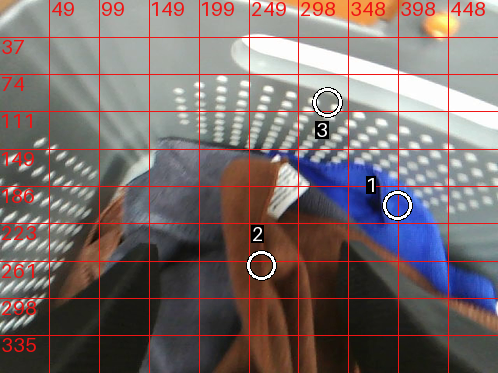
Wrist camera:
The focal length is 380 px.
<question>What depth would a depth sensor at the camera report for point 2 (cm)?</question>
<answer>16.4</answer>
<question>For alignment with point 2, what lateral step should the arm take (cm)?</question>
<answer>right by 0.6</answer>
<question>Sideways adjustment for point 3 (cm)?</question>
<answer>right by 3.4</answer>
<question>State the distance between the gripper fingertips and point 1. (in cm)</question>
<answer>13.4</answer>
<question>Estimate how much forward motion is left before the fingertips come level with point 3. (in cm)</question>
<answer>6.0</answer>
